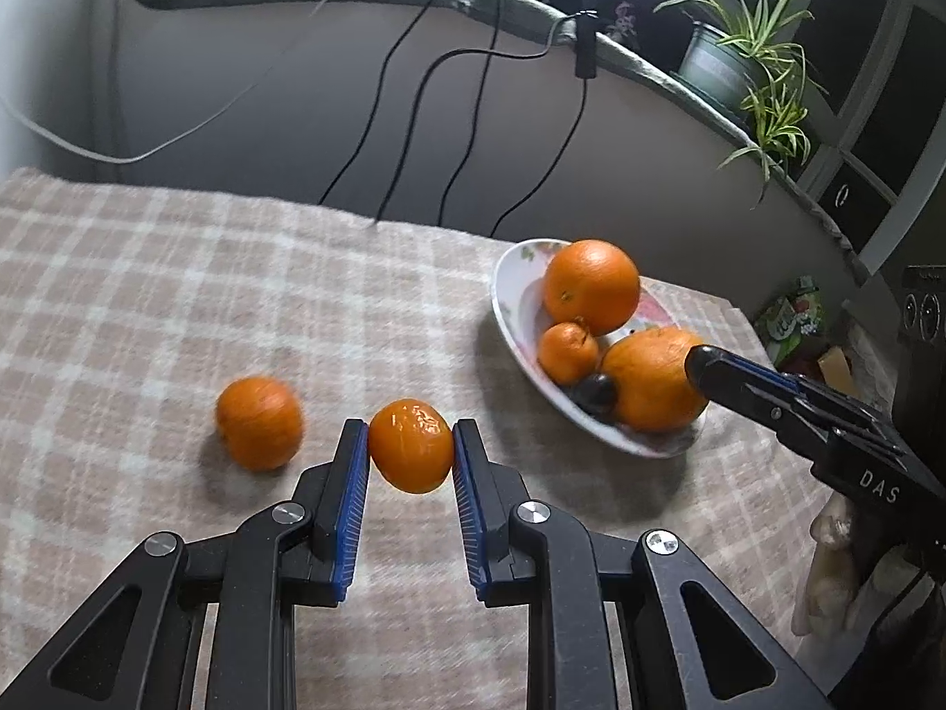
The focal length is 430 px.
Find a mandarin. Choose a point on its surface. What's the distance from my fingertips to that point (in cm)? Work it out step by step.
Where the fingertips would meet: pixel (410, 434), depth ≈ 13.1 cm
Mandarin: pixel (411, 446), depth ≈ 11.3 cm
Forward = object depth − fingertip depth = 11.3 − 13.1 = -1.8 cm
Right of the fingertips ≈ 0.0 cm
Down from the fingertips ≈ -0.1 cm
Distance = √(forward² + right² + down²) = √((-1.8)² + 0.0² + (-0.1)²) = 1.8 cm
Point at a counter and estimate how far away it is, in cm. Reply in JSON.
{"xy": [73, 313], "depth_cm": 17.8}
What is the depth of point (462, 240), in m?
0.332
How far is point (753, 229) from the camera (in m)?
0.525
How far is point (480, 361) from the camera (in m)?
0.250
